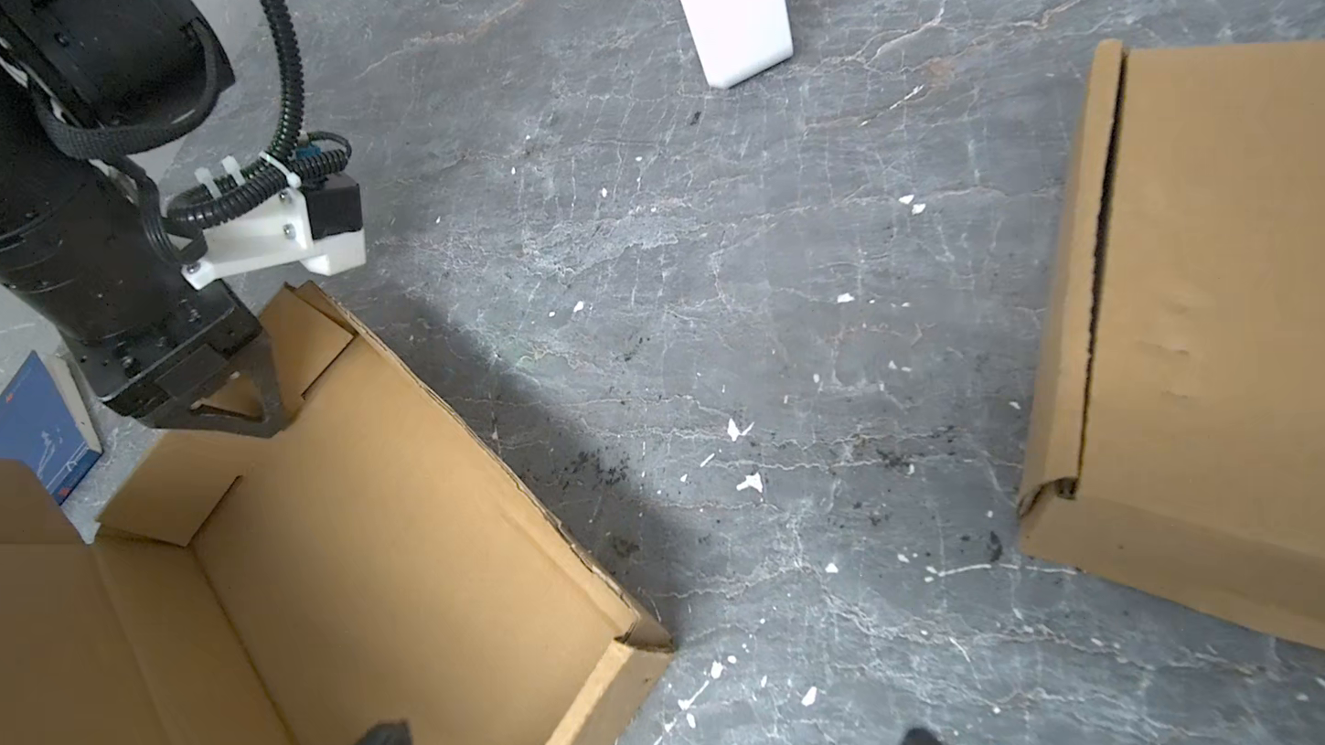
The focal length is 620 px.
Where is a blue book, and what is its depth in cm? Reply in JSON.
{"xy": [33, 427], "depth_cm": 46.4}
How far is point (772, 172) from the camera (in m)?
0.32
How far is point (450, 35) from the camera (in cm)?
46.4
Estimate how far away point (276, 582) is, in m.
0.34
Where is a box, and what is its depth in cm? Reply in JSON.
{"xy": [1295, 457], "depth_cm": 16.1}
